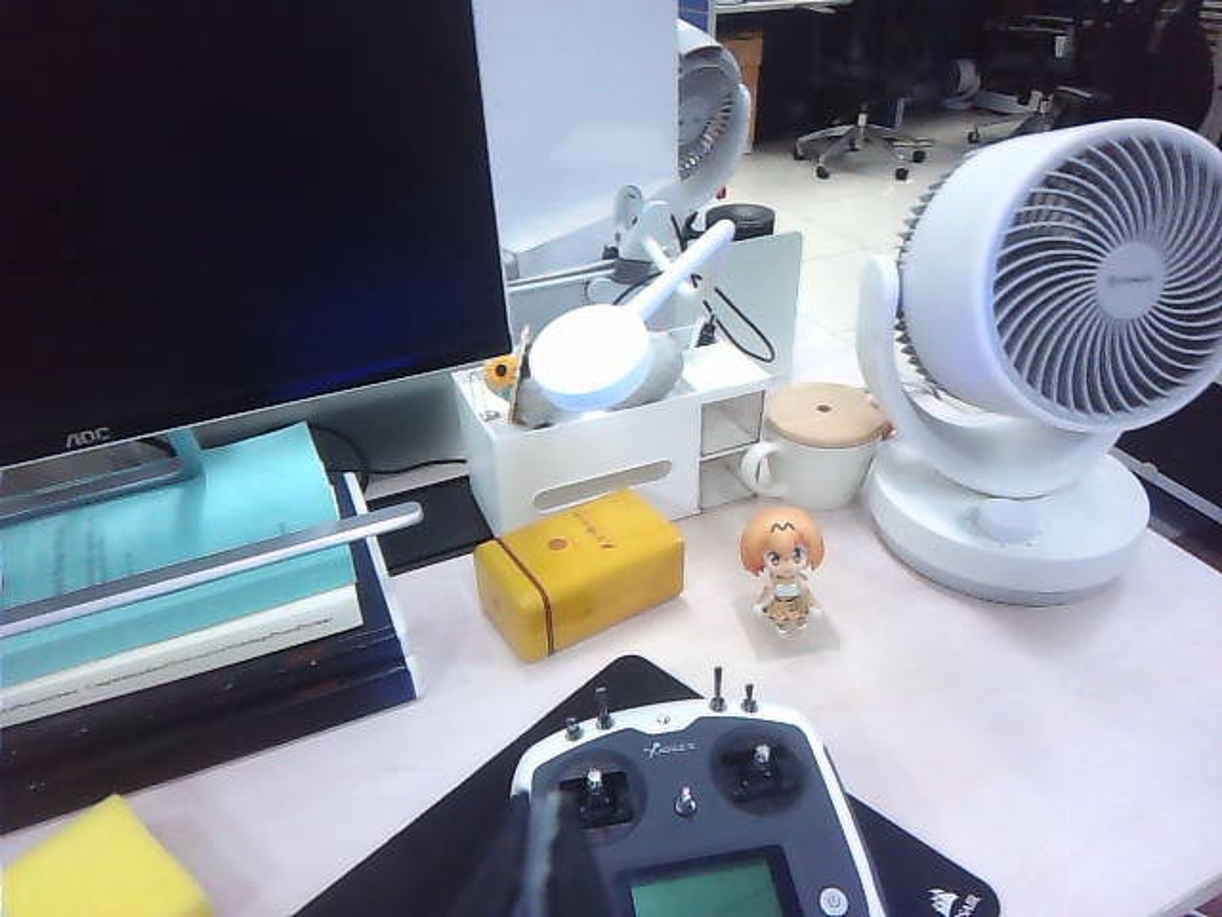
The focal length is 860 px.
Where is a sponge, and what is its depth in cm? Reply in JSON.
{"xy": [104, 868], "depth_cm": 45.1}
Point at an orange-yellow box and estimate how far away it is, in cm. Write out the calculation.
Pixel: (583, 568)
Endpoints: (485, 612), (679, 530)
Apparent span = sqrt((679 - 485)**2 + (612 - 530)**2) = 211 px
True span ~ 15.3 cm
Distance from the camera = focal length * true span / apparent span = 860 * 15.3 / 211 = 62.4 cm
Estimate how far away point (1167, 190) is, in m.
0.528
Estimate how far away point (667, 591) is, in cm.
64.9
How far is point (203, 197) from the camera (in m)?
0.483
